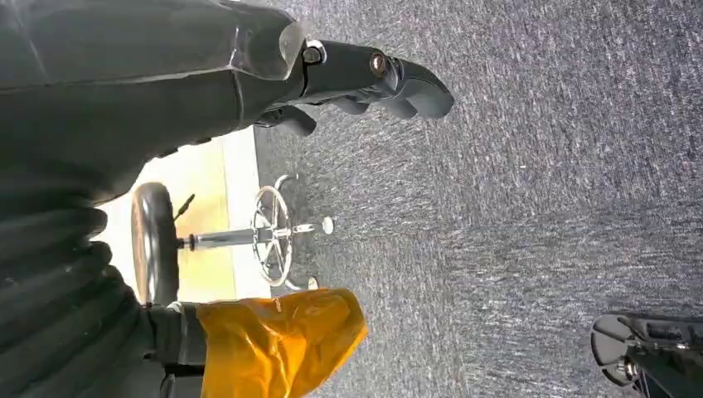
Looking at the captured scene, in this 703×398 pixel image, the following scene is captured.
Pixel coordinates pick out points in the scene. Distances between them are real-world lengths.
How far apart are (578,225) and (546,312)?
155mm

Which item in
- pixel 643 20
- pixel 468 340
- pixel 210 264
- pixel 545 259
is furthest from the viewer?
pixel 210 264

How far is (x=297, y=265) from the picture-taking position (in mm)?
1205

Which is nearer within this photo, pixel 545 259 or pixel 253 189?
pixel 545 259

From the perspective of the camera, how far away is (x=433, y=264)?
766mm

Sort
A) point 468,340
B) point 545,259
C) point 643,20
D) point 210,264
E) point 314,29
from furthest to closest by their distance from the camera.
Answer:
point 210,264 > point 314,29 > point 468,340 > point 545,259 > point 643,20

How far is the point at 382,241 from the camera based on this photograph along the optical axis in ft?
2.921

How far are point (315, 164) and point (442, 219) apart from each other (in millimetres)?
503

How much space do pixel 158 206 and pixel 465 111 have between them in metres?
0.787

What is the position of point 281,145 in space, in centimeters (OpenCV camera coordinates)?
(-27.4, -19.9, 127.8)

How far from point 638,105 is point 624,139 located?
0.047 meters

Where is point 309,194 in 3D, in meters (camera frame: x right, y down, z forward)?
(-0.155, -0.021, 1.148)

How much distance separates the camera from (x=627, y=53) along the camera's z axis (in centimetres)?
48.1

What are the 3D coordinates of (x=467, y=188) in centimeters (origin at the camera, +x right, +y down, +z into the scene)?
(21.3, -2.4, 69.2)

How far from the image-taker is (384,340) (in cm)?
90.7

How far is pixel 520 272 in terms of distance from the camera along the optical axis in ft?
2.024

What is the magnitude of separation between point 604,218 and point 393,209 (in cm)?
43.9

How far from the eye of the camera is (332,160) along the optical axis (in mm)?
1041

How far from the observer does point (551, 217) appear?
1.869 feet

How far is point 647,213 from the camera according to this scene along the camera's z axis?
473mm

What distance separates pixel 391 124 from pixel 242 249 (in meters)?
0.810

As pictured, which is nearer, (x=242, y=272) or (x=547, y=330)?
(x=547, y=330)

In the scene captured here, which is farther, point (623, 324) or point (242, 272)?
point (242, 272)
